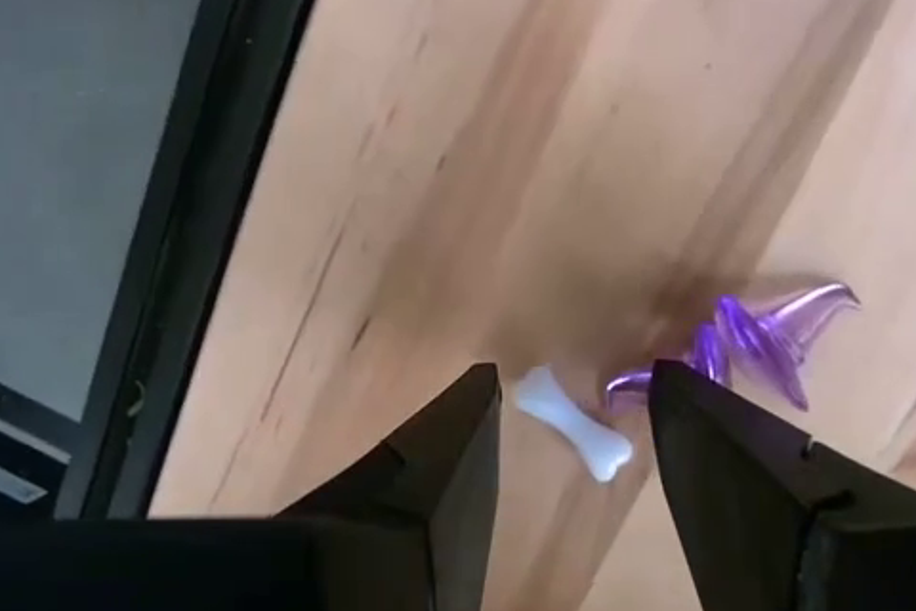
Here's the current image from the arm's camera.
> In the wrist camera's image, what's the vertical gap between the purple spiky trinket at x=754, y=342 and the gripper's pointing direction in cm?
Looks like 0.7 cm up.
